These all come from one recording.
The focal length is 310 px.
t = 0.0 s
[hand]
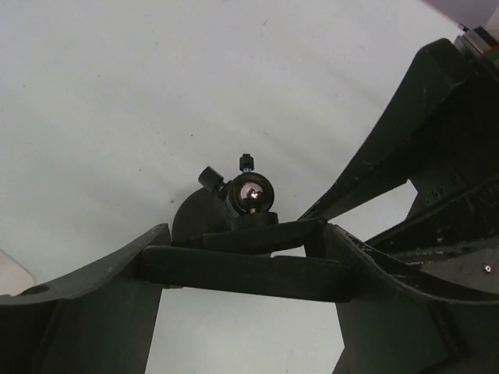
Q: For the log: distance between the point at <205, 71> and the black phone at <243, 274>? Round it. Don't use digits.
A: Thirty-five centimetres
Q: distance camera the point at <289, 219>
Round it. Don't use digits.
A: Thirty-six centimetres
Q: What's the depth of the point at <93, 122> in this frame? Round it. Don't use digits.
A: Thirty-five centimetres
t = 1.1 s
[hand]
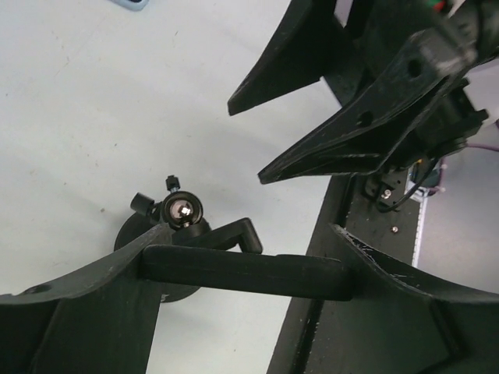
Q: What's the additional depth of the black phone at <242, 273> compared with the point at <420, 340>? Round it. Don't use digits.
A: Four centimetres
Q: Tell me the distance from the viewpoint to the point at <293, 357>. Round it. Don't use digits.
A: Thirty-five centimetres
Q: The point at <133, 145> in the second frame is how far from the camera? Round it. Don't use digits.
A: Thirty-eight centimetres
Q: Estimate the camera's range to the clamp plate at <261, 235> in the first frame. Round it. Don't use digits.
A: Fifteen centimetres
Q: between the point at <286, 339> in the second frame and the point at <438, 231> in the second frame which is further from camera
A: The point at <438, 231> in the second frame
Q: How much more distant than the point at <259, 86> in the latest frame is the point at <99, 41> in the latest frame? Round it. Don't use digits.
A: Twenty centimetres
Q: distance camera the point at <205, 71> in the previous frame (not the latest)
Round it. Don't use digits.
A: Forty centimetres
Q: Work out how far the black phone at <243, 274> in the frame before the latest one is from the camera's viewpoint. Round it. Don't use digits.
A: Ten centimetres
